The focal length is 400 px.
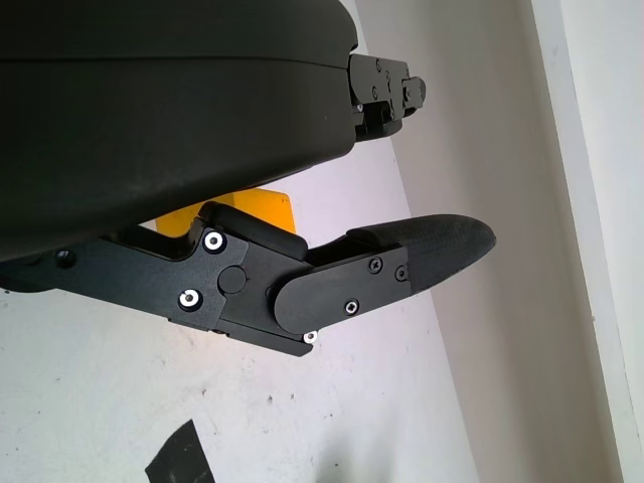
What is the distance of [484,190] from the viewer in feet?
2.336

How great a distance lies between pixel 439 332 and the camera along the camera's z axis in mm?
624

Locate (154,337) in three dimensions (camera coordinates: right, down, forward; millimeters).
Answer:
(-72, 43, 169)

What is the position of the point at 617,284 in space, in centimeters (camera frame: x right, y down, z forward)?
(55.0, 8.7, 72.6)

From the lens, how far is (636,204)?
2.255ft

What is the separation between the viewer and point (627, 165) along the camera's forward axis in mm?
680

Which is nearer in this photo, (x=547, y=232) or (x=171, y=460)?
(x=171, y=460)

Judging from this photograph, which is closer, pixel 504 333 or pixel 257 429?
pixel 257 429

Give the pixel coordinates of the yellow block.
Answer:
(252, 208)

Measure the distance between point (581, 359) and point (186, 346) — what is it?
84.9cm

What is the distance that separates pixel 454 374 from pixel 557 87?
53.5 centimetres

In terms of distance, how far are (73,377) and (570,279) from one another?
2.715ft

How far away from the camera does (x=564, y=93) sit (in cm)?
68.8

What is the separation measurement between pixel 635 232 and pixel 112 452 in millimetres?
851

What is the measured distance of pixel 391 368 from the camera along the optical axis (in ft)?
1.344

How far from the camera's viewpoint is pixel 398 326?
1.493 feet

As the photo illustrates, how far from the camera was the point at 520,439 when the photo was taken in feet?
2.585

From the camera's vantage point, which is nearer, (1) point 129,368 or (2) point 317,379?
(1) point 129,368
